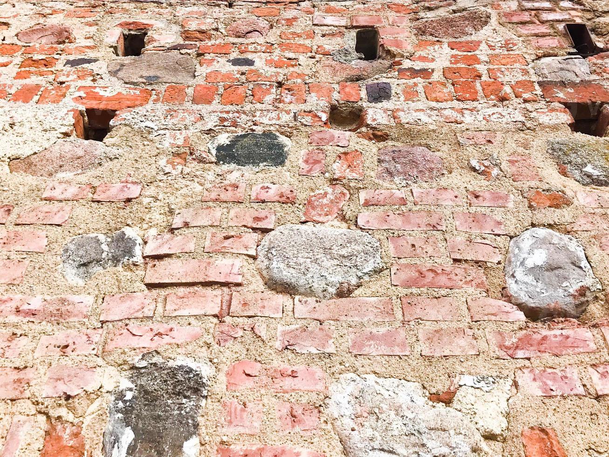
Query: Figure out the length of the pink brick seen at column 541, row 343. Tell me briefly.
Result: Roughly 29 cm.
Query: how long is the large gray stone seen at column 318, row 260
Tell me briefly.
Result: It comes to about 37 cm.
